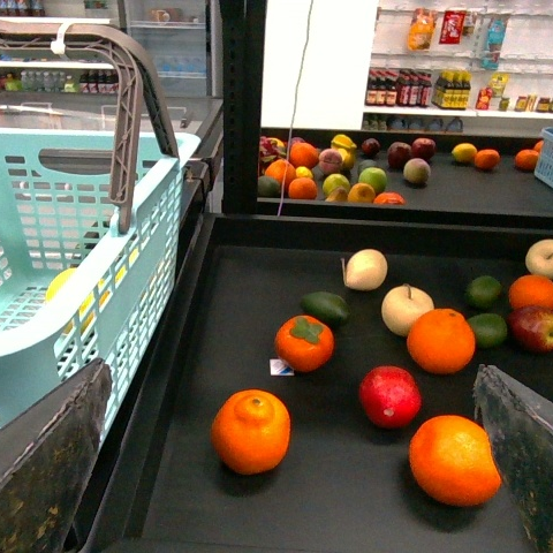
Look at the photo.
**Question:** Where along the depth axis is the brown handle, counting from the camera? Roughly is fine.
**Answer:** 30 centimetres

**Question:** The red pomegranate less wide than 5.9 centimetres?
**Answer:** No

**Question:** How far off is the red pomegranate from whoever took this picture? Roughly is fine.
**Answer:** 58 centimetres

